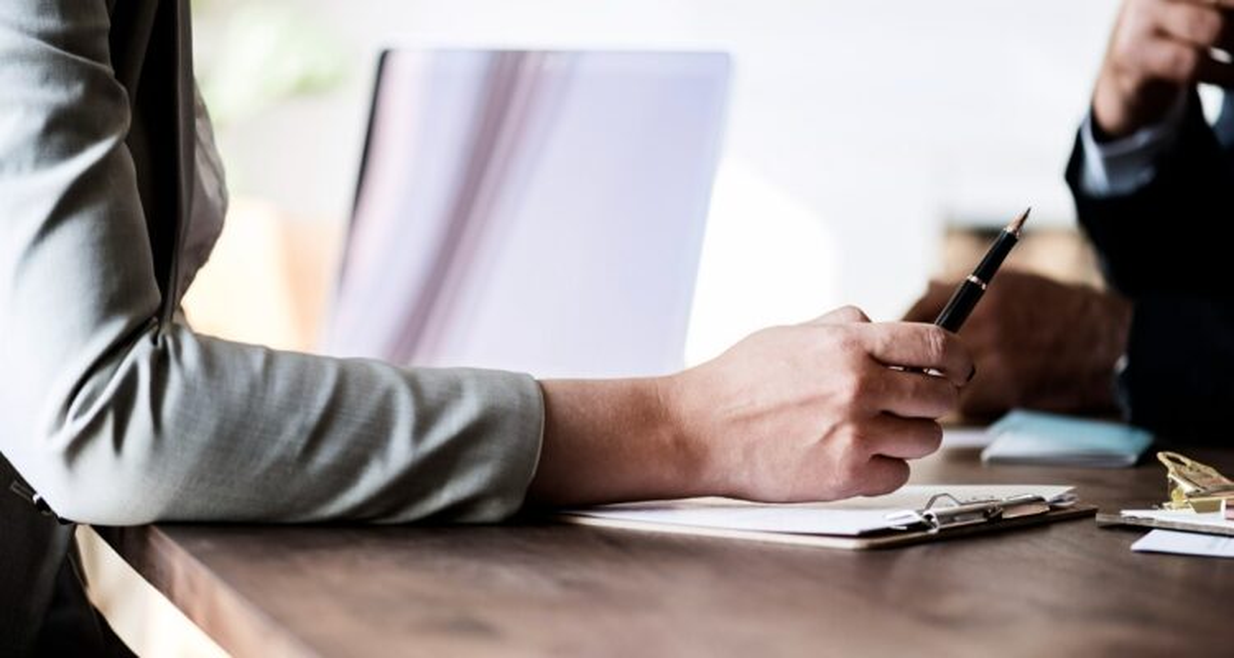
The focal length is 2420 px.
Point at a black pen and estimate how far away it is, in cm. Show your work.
Location: (979, 277)
Endpoints: (943, 328), (1030, 208)
Apparent span = √((1030 − 943)² + (328 − 208)²) = 148 px
Real span ≈ 8.3 cm
Depth = focal length × real span / apparent span = 2420 × 8.3 / 148 = 135.7 cm
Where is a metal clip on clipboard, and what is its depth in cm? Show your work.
Location: (976, 510)
Endpoints: (887, 518), (1078, 499)
Apparent span = √((1078 − 887)² + (518 − 499)²) = 192 px
Real span ≈ 10.3 cm
Depth = focal length × real span / apparent span = 2420 × 10.3 / 192 = 129.8 cm
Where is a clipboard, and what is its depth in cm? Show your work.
Location: (890, 533)
Endpoints: (560, 518), (1093, 514)
Apparent span = √((1093 − 560)² + (518 − 514)²) = 533 px
Real span ≈ 28.4 cm
Depth = focal length × real span / apparent span = 2420 × 28.4 / 533 = 128.9 cm
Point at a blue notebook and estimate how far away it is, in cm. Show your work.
Location: (1063, 441)
Endpoints: (991, 436), (1150, 444)
Apparent span = √((1150 − 991)² + (444 − 436)²) = 159 px
Real span ≈ 11.0 cm
Depth = focal length × real span / apparent span = 2420 × 11.0 / 159 = 167.4 cm
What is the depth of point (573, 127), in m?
1.68
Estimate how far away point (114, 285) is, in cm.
124.6
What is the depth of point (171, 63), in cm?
139.3
